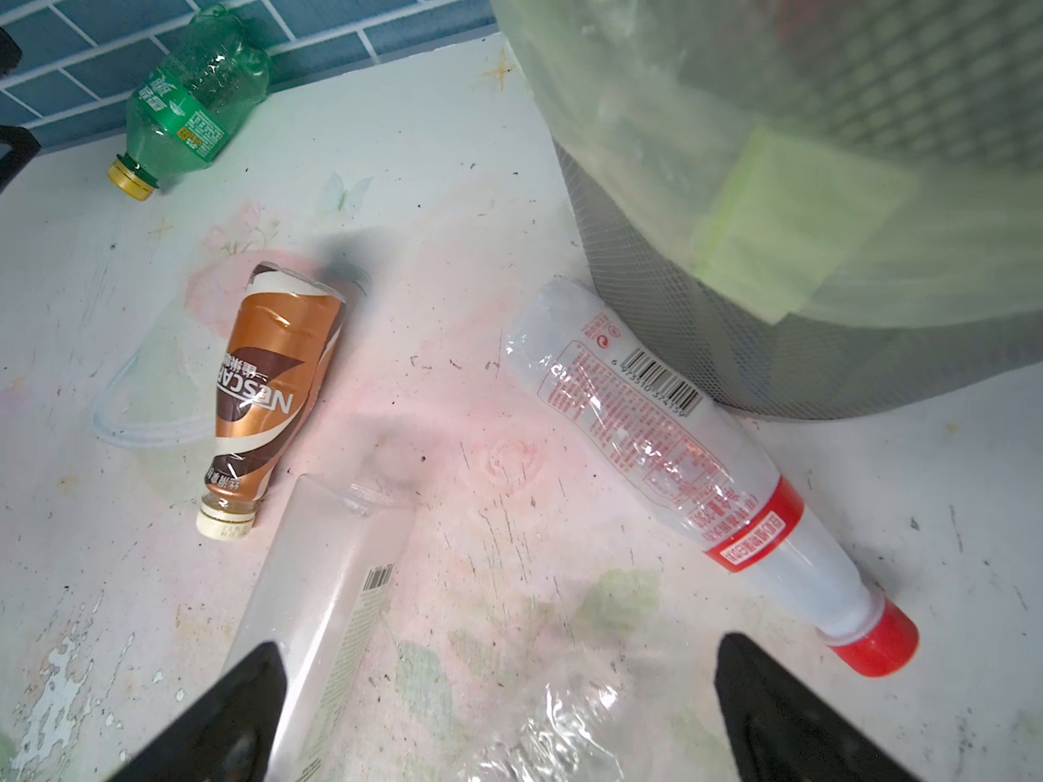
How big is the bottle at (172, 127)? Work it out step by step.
True size ~ 16.2 cm
Edge pixels: (122, 190), (244, 38)
Apparent size = sqrt((244 - 122)**2 + (190 - 38)**2) = 195 px
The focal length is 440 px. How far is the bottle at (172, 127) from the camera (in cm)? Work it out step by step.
Depth = focal length * true size / apparent size = 440 * 16.2 / 195 = 36.6 cm
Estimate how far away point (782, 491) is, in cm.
18.4
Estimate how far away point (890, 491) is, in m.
0.207
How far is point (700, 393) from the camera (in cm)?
19.5
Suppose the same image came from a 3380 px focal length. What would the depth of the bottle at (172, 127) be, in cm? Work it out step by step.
Depth = focal length * true size / apparent size = 3380 * 16.2 / 195 = 280.8 cm
